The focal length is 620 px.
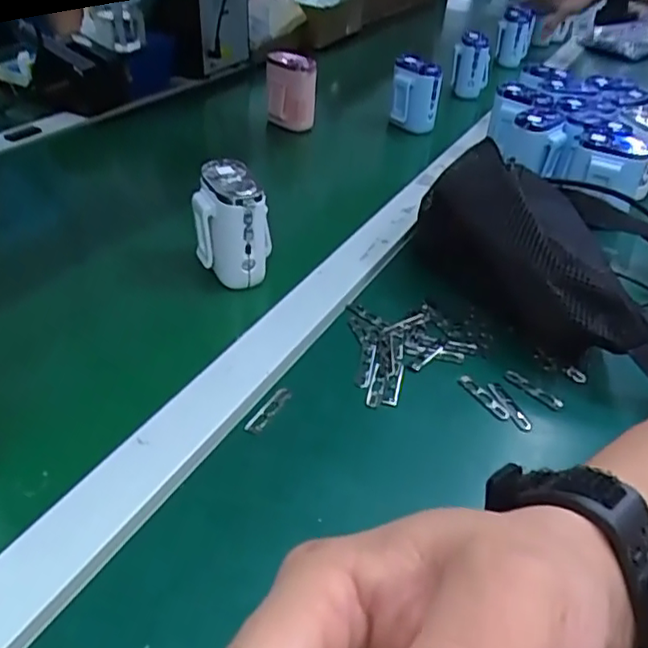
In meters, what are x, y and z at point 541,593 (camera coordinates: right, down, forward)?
(0.043, 0.053, 0.123)

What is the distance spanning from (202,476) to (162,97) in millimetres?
685

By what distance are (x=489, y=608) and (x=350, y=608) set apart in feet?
0.119

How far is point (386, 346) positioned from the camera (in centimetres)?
45.2

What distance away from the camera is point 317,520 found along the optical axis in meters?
0.332

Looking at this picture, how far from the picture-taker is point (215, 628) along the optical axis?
0.280 metres

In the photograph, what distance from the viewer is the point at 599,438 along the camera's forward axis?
398 millimetres

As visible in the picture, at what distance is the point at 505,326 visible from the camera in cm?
47.3

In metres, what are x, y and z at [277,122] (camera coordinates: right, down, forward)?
(-0.061, -0.264, 0.814)

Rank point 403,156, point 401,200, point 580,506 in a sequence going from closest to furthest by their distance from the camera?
point 580,506
point 401,200
point 403,156

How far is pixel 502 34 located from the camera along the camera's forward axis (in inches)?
48.32

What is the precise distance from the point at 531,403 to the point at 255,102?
2.529 ft

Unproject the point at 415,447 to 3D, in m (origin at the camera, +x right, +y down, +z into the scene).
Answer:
(0.056, 0.076, 0.380)

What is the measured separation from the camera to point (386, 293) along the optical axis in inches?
20.79

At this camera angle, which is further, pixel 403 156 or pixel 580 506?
pixel 403 156

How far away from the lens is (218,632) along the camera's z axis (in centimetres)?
27.9

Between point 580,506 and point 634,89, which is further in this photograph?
point 634,89

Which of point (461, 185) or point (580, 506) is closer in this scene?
point (580, 506)

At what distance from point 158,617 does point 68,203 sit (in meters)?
0.631

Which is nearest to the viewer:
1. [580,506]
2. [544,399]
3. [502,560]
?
[502,560]

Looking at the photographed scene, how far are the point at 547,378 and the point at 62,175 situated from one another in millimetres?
634

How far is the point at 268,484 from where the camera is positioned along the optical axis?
0.350 m

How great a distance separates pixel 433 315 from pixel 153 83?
0.592 m
